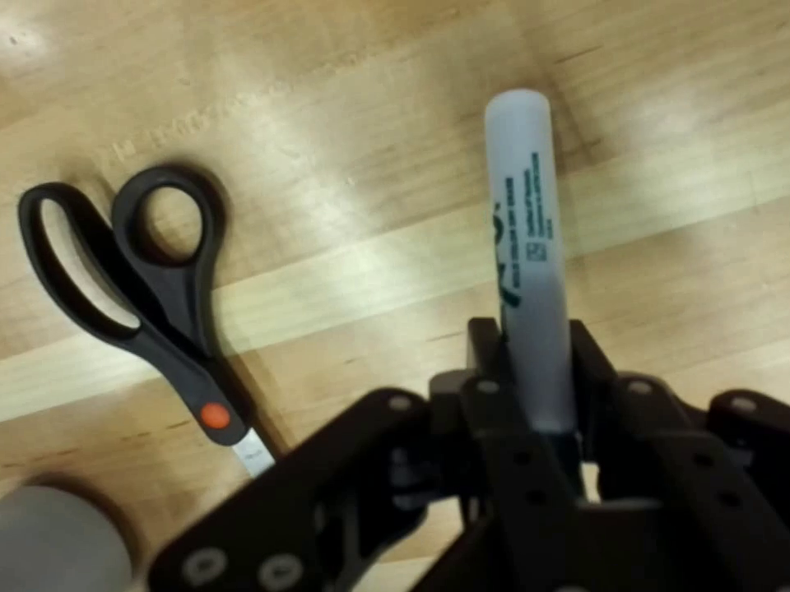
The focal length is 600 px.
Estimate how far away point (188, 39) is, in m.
0.191
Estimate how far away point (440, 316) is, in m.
0.209
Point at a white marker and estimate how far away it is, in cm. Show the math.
Pixel: (527, 222)
Edge pixels: (497, 265), (562, 259)
Size in the image = √((562 - 497)² + (265 - 259)²) = 65 px
True size ≈ 1.7 cm
Distance = focal length · true size / size in the image = 600 · 1.7 / 65 = 15.7 cm
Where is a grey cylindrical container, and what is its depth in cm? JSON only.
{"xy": [25, 546], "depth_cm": 23.3}
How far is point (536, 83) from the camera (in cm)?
17.7
